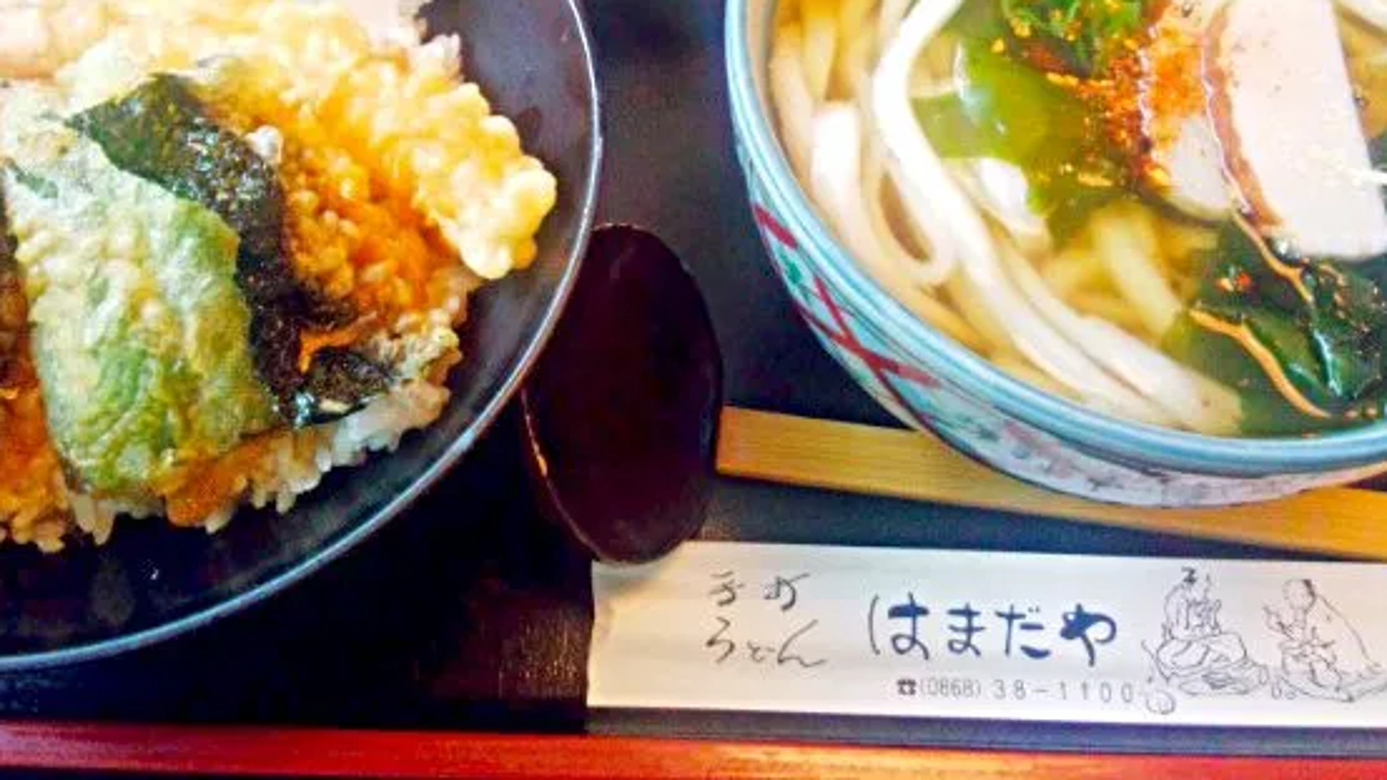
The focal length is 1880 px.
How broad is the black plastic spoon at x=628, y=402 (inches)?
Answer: I'd estimate 1.7 in.
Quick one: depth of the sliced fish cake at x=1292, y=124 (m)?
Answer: Its depth is about 0.392 m.
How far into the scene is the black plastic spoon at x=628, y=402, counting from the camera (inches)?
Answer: About 16.4 in from the camera.
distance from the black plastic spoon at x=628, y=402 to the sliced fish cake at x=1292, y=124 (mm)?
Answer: About 153 mm.
